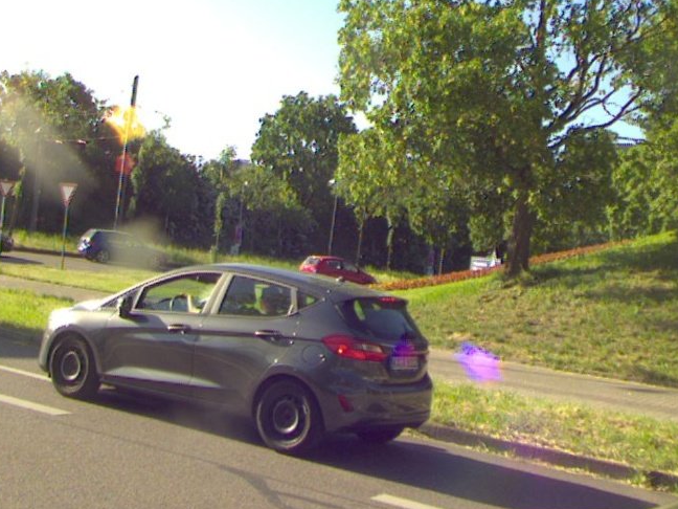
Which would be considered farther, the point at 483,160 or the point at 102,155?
the point at 102,155

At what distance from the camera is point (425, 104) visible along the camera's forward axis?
23.0 meters

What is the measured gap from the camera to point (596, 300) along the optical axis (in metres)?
21.8

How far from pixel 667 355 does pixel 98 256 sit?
31275 millimetres

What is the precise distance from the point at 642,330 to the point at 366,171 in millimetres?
7671

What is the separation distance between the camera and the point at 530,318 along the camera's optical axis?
2153 centimetres

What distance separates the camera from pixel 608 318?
20.6 meters

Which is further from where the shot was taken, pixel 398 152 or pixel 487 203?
pixel 487 203

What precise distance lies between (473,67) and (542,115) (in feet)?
8.72

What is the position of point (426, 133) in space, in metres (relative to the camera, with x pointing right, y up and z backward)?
(1.69, 2.32, -20.74)

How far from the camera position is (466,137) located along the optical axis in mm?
21492

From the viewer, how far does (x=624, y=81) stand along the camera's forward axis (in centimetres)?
2147

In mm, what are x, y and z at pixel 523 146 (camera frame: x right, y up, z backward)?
(3423, 1948, -19676)

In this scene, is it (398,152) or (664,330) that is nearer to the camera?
(664,330)

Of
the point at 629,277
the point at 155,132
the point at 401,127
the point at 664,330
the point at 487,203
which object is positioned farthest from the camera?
the point at 155,132

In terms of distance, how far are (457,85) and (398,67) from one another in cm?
396

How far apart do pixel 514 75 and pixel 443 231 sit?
74.4 ft

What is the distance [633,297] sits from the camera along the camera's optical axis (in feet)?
70.2

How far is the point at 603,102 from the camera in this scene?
2557 cm

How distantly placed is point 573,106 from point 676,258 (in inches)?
162

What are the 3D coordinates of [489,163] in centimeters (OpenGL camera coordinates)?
(314, 184, -2220)

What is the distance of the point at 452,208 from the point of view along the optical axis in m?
41.6

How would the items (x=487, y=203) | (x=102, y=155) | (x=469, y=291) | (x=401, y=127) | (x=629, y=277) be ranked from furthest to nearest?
1. (x=102, y=155)
2. (x=487, y=203)
3. (x=469, y=291)
4. (x=629, y=277)
5. (x=401, y=127)
